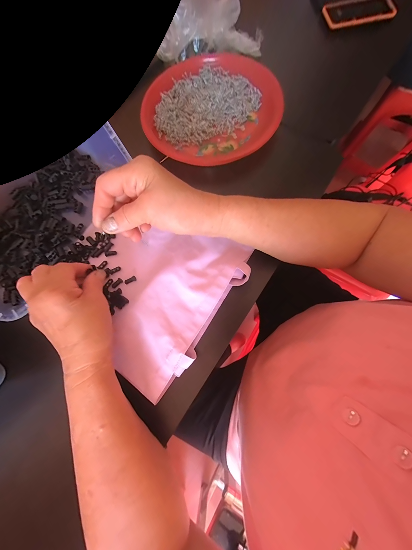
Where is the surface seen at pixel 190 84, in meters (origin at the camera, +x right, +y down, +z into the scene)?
(-0.030, -0.360, 0.384)

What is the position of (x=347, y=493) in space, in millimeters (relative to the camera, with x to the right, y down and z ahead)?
(103, 160, 148)

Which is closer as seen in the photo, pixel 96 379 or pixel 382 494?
pixel 382 494

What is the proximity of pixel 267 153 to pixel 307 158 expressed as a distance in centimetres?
6.9

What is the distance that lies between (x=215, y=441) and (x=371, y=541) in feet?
1.120

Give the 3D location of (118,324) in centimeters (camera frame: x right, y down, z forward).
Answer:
(-11.9, 6.7, 27.4)

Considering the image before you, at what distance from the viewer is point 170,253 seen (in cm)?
30.2

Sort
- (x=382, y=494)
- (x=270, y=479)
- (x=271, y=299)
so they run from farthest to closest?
(x=271, y=299) > (x=270, y=479) > (x=382, y=494)

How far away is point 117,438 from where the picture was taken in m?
0.199

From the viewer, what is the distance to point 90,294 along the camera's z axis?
231 millimetres

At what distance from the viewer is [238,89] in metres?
0.368

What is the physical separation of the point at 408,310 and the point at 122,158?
1.326 ft

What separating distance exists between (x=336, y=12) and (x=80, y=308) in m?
0.695

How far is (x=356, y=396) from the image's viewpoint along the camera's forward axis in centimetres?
18.4

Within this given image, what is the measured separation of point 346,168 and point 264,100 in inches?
36.82

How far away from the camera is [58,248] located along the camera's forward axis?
0.310m

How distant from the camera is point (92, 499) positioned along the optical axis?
185 millimetres

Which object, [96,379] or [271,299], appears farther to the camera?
[271,299]

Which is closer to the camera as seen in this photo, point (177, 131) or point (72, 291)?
point (72, 291)

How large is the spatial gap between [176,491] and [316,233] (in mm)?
324

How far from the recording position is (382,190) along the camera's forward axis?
2.044ft

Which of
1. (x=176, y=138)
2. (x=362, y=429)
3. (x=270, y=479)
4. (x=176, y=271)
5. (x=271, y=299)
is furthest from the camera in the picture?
(x=271, y=299)

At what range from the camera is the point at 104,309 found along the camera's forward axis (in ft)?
0.777
